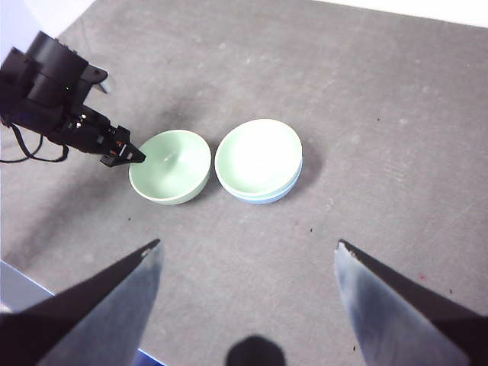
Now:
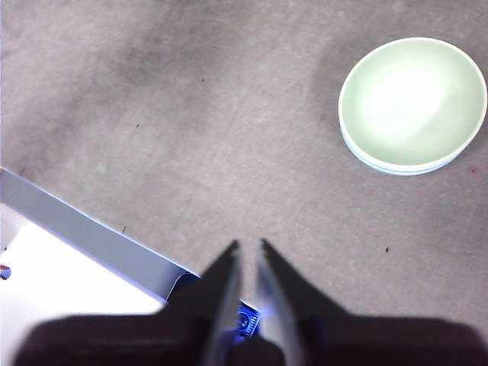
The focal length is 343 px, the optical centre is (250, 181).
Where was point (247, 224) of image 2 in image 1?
[227, 319]
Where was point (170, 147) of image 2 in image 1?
[158, 240]
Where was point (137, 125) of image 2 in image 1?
[130, 218]
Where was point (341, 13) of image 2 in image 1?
[312, 139]
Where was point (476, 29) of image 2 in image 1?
[419, 160]
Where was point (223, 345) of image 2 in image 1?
on the gripper
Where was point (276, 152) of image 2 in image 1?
[256, 250]
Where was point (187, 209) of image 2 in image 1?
[169, 301]
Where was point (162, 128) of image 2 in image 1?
[153, 222]
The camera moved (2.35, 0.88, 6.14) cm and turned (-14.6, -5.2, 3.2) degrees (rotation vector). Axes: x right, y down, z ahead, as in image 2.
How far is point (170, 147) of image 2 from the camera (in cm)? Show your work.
Same point in image 1: (158, 240)
Lens distortion: small
Corrected for the turn = (158, 240) rotated by (14.6, 5.2, -3.2) degrees = (193, 156)
Disparity in x = 193 - 170 = 23 px
Pixels from centre = 193 - 250 = -57 px
Depth = (focal length * move right - pixels from centre * move ahead) / disparity = (343 * 2.35 - (-57) * 6.14) / 23 = (806.05 - (-349.98)) / 23 = 1156.03 / 23 = 50.3 cm
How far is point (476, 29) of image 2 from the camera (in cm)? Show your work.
Same point in image 1: (419, 160)
Lens distortion: small
Corrected for the turn = (419, 160) rotated by (14.6, 5.2, -3.2) degrees = (466, 54)
Disparity in y = 54 - 29 = 25 px
Pixels from centre = 54 - 181 = -127 px
Depth = (focal length * move down - pixels from centre * move ahead) / disparity = (343 * 0.88 - (-127) * 6.14) / 25 = (301.84 - (-779.78)) / 25 = 1081.62 / 25 = 43.3 cm
